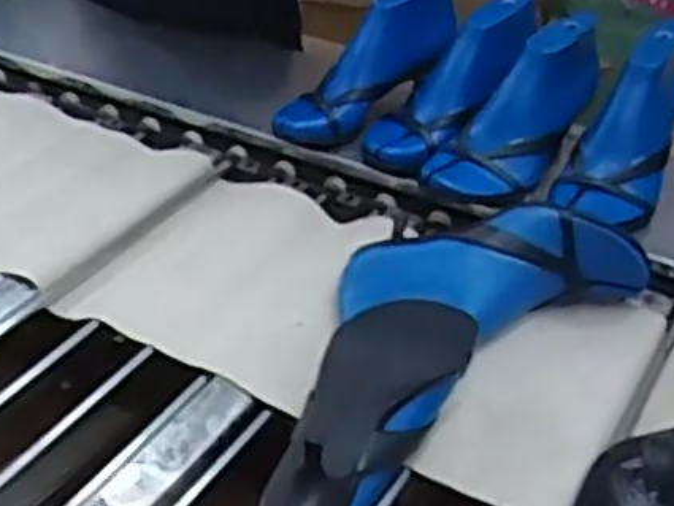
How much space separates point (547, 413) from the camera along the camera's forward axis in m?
0.849

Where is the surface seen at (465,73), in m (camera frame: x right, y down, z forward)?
(0.140, -0.197, 1.089)

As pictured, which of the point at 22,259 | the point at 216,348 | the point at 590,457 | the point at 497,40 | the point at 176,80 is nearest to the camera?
the point at 590,457

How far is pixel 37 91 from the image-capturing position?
4.157ft

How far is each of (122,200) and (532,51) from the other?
473 mm

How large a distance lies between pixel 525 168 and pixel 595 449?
349 mm

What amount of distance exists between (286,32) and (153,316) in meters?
0.664

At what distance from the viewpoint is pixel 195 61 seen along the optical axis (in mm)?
1414

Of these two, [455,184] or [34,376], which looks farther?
[455,184]

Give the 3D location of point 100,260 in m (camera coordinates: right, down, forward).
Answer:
(-0.248, 0.008, 0.988)

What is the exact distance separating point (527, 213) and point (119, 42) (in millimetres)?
769

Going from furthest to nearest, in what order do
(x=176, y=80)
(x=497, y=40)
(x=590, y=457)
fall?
(x=176, y=80)
(x=497, y=40)
(x=590, y=457)

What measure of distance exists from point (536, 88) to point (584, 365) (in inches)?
12.24

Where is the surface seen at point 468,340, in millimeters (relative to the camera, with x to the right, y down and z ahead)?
(107, 72, 801)

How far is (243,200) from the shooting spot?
1091 mm

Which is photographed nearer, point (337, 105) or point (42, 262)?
point (42, 262)

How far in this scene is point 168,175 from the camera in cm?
112.6

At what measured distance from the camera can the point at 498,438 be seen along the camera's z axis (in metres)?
0.847

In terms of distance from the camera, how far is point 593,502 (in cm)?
76.6

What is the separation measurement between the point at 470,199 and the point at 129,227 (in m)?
0.369

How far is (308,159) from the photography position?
3.784 ft

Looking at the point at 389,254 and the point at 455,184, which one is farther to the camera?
the point at 455,184

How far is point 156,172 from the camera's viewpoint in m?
1.133
